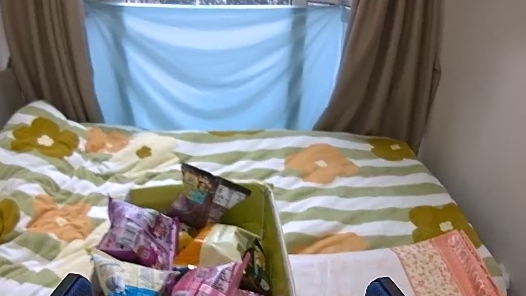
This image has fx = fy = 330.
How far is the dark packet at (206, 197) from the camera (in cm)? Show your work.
Real size ≈ 9.3 cm
Edge pixels: (194, 228), (216, 175)
Size in pixels = √((216 − 194)² + (228 − 175)²) = 57 px
Depth = focal length × real size / size in pixels = 330 × 9.3 / 57 = 53.8 cm
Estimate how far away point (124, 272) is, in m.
0.350
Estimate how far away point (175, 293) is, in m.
0.360
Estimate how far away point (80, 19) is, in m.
1.305
